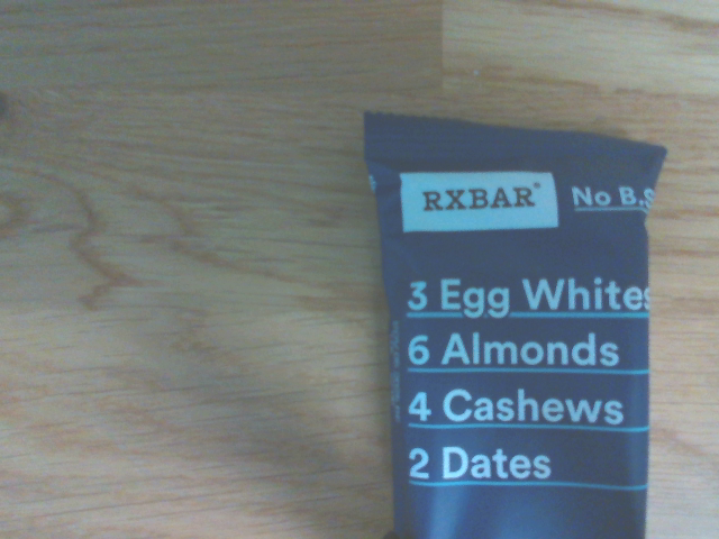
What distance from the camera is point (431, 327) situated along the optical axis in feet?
0.497

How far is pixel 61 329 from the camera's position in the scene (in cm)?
16.4

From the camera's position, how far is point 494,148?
15.7 centimetres

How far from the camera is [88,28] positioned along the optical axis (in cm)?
16.8

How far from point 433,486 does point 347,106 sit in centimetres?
9.2

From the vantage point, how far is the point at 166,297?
16.5 cm

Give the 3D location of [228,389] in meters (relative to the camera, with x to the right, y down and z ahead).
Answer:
(-0.032, 0.030, 0.164)

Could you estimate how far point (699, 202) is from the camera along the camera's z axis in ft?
0.549

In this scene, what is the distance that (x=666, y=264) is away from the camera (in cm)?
16.7

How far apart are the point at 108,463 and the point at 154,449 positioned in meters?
0.011

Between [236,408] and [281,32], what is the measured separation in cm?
9.3

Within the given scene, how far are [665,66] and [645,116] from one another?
13 mm

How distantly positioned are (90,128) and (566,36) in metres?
0.118

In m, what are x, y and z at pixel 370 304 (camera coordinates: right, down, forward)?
(0.002, 0.010, 0.166)

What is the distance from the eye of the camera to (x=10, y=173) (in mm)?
165

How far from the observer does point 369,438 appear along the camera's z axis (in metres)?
0.164

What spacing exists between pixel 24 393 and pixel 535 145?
0.438 ft

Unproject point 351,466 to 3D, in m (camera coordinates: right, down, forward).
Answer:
(-0.002, 0.049, 0.164)
